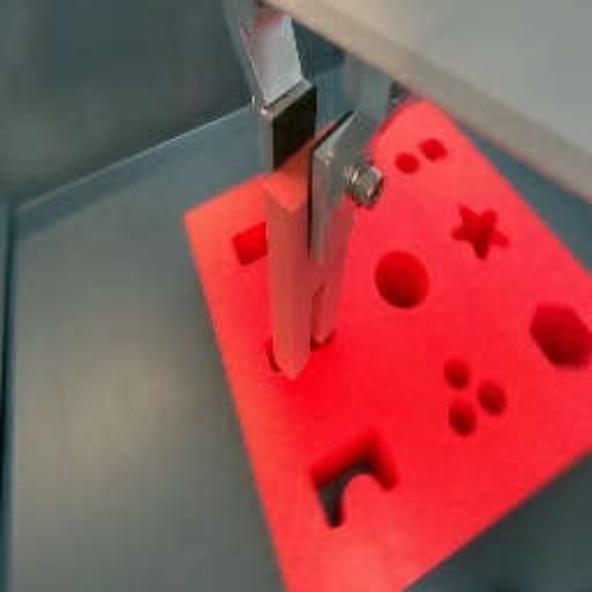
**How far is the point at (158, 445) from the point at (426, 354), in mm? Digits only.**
185

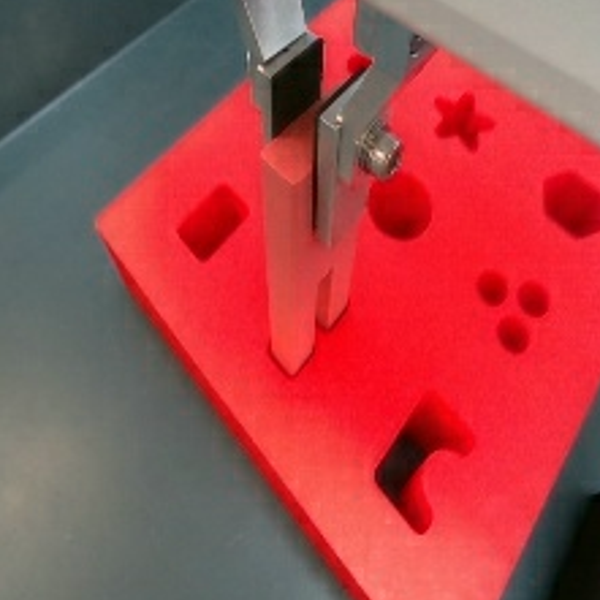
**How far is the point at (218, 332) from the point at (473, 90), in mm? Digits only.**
194

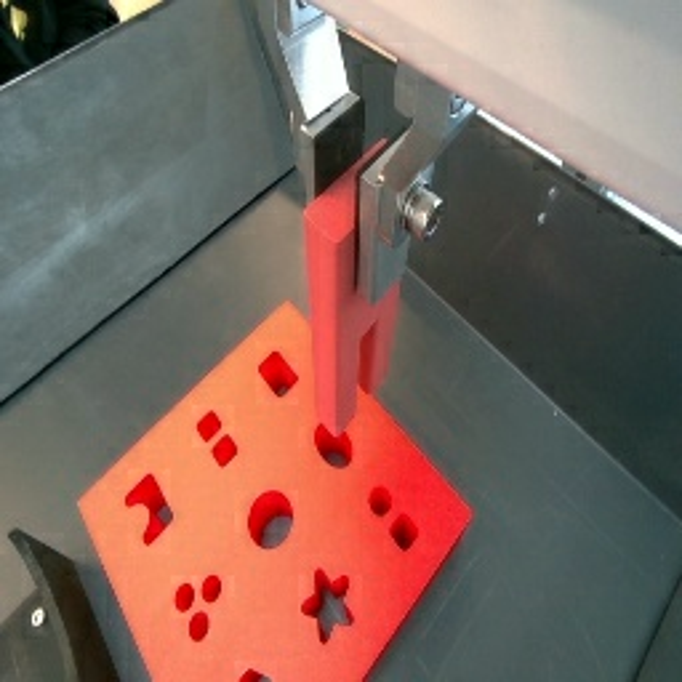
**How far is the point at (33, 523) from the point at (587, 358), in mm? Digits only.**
512

